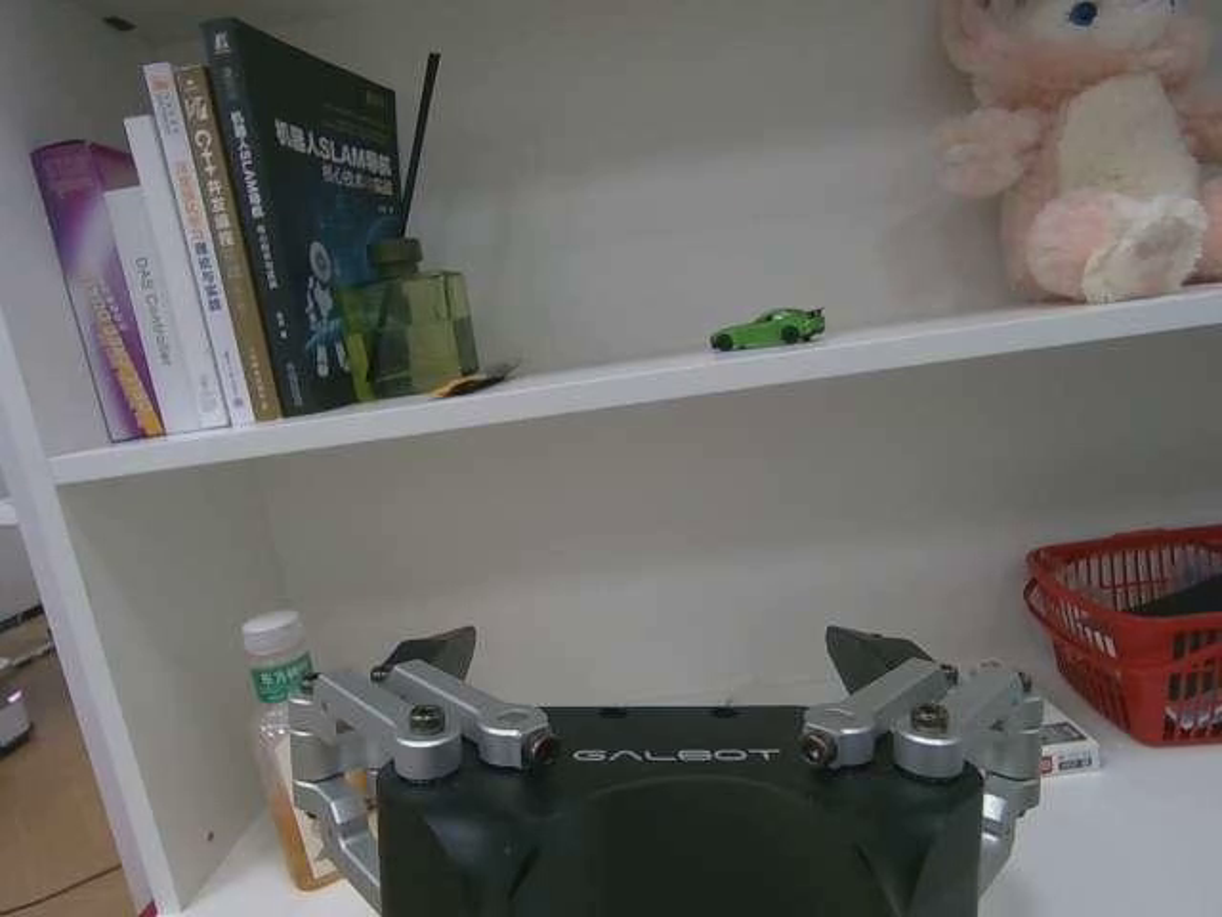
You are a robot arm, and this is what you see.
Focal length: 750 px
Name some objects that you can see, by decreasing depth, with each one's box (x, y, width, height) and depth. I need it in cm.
- green glass bottle: [340, 239, 139, 162]; 57.4 cm
- small white box: [1041, 701, 61, 77]; 55.9 cm
- red plastic basket: [1025, 527, 197, 218]; 55.6 cm
- dark blue book: [202, 19, 199, 396]; 55.0 cm
- pink plush toy: [939, 0, 283, 302]; 53.7 cm
- white book: [105, 187, 97, 247]; 53.2 cm
- green toy car: [710, 309, 117, 43]; 52.2 cm
- white book: [124, 117, 105, 311]; 51.5 cm
- purple book: [31, 141, 133, 300]; 50.7 cm
- brown book: [176, 65, 107, 355]; 49.4 cm
- white book: [143, 63, 113, 363]; 48.9 cm

